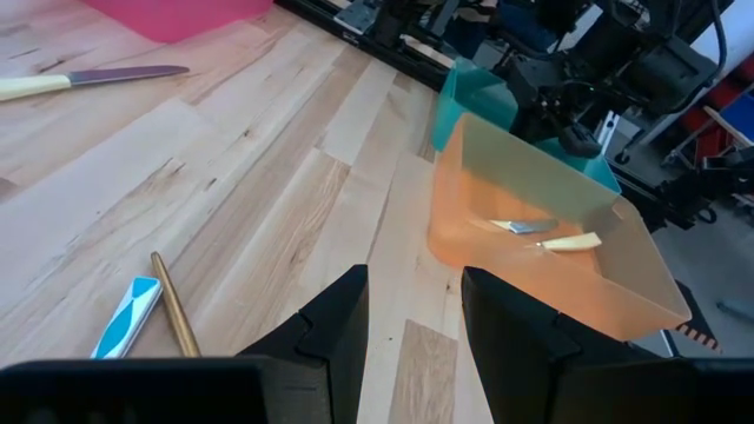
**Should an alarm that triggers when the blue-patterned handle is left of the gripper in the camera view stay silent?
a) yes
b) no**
b)

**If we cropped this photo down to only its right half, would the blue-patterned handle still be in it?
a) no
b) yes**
a)

